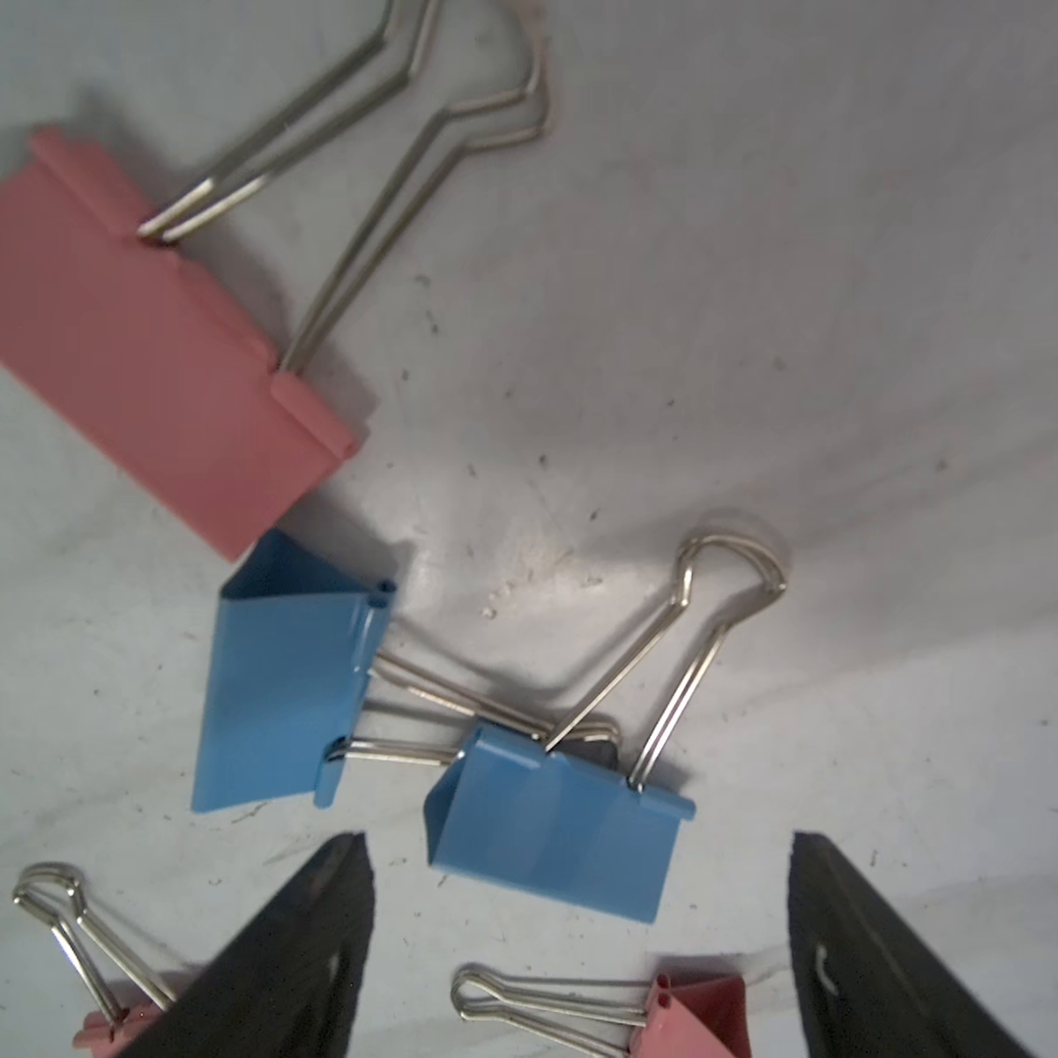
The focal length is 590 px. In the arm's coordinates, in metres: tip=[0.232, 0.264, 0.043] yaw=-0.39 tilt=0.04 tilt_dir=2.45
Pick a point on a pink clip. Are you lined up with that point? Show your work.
Pink clip: at (122, 339)
Going straight down, the gripper lands at: (590, 732)
Error right in the picture ≈ -0.065 m
Error up in the picture ≈ 0.074 m
Picture right, in the arm's axes = (cos(yaw), sin(yaw)) = (cos(-0.39), sin(-0.39)) = (0.925, -0.380)
Picture up, in the arm's axes = (-sin(yaw), cos(yaw)) = (0.380, 0.925)
Move = error right * picture right + error up * picture up = -0.065 * (0.925, -0.380) + 0.074 * (0.380, 0.925) = (-0.032, 0.093) m
New position = tip + move = (0.232, 0.264) + (-0.032, 0.093) = (0.200, 0.357) m
Length of the move = sqrt((-0.032)^2 + 0.093^2) = 0.098 m
Lined up (within 0.02 m)? 0.098 >= 0.02, so no
